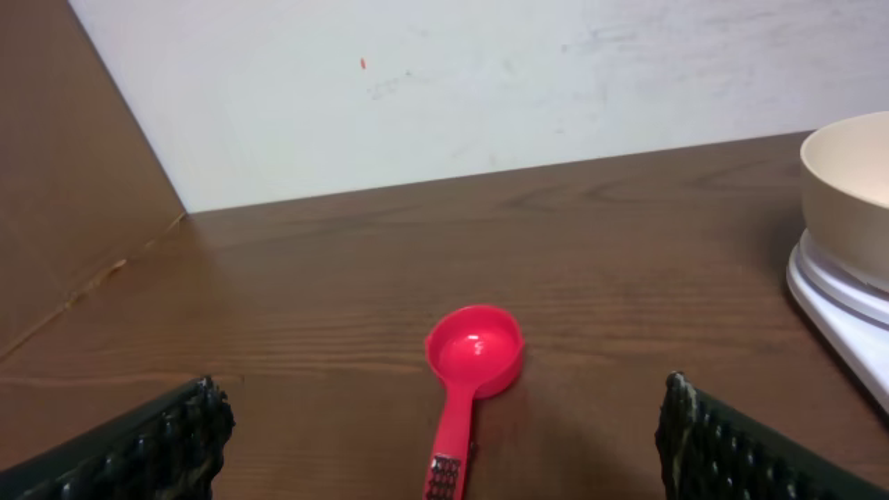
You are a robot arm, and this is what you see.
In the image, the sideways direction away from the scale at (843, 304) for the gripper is left.
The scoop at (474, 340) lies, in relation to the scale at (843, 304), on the left side of it in the image.
